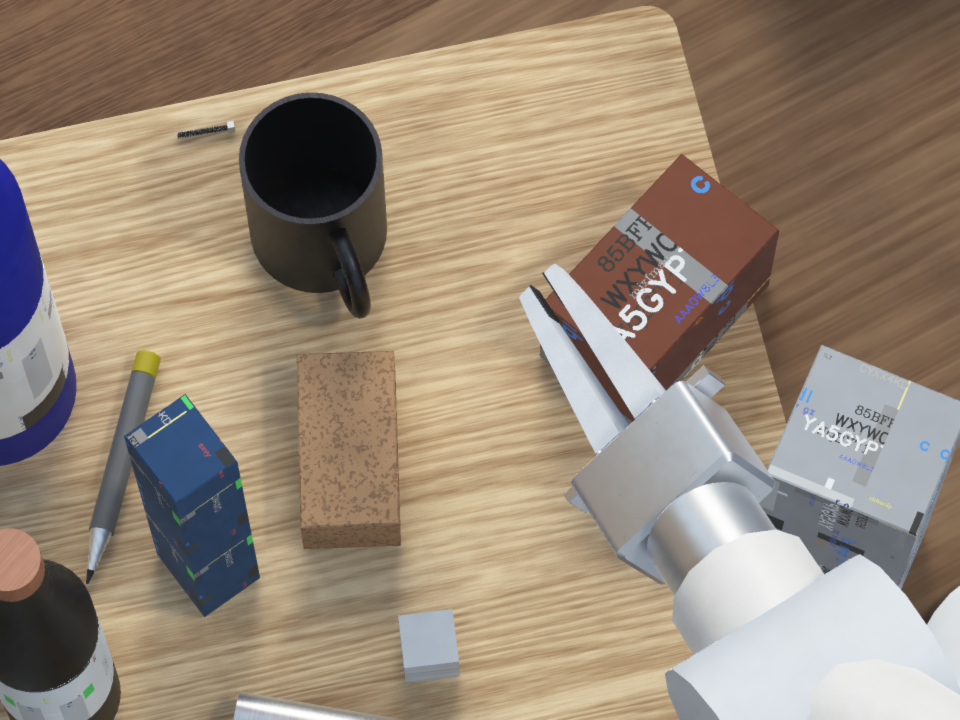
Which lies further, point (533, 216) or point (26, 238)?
point (533, 216)

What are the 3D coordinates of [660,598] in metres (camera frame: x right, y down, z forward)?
(0.094, 0.124, 1.896)

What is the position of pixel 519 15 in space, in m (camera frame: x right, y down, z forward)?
(0.022, -0.191, 2.016)

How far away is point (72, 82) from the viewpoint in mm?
2767

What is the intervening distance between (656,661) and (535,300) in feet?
0.878

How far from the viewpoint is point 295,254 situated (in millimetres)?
1909

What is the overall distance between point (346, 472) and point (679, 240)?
0.210m

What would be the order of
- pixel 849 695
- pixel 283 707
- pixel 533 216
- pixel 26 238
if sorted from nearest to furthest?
pixel 849 695 → pixel 26 238 → pixel 283 707 → pixel 533 216

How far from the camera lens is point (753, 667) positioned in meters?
1.488

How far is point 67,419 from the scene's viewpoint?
1.930 metres

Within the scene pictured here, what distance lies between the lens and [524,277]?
196.0 centimetres

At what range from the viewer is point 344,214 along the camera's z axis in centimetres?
186.9

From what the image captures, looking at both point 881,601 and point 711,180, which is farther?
point 711,180

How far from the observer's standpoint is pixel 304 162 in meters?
1.969

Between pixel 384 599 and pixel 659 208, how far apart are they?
0.249 m

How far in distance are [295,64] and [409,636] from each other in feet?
3.245

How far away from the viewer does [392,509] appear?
1.874 m

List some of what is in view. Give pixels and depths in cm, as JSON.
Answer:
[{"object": "mug", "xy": [311, 180], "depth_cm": 197.6}]
